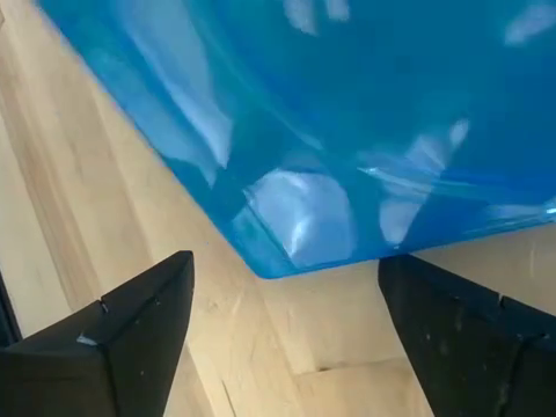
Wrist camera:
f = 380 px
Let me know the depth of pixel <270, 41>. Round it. 0.11 metres
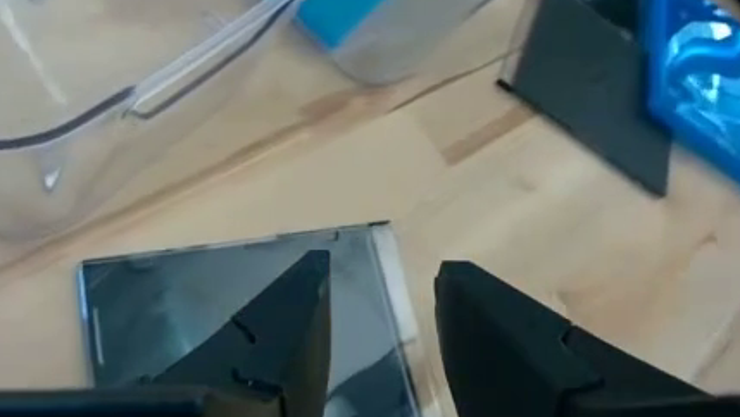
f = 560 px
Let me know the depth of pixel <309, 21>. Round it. 0.31 metres
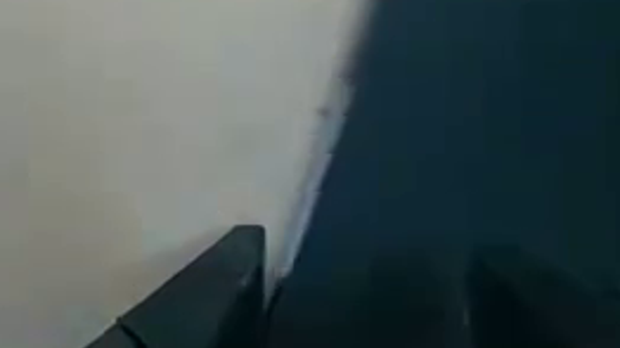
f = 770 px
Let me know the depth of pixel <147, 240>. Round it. 0.12 metres
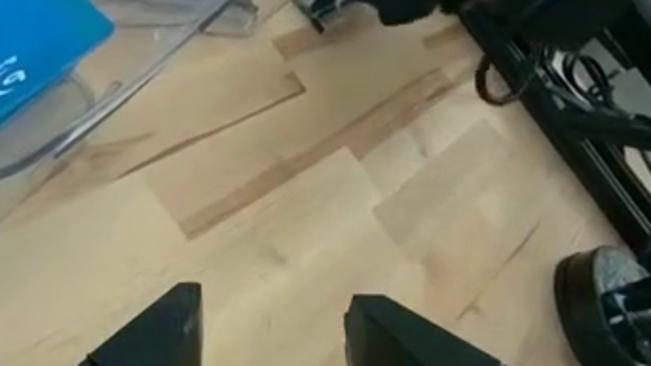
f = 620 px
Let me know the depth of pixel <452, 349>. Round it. 0.08 metres
